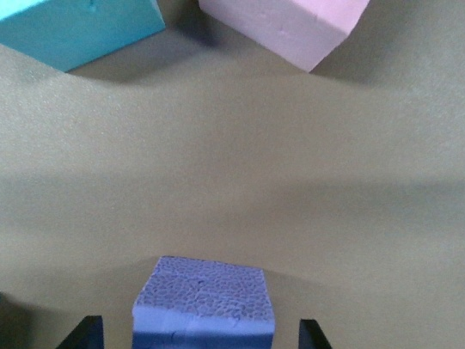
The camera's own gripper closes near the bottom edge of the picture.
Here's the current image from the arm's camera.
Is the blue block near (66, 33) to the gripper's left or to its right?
left
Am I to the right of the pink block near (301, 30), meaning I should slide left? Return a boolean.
false
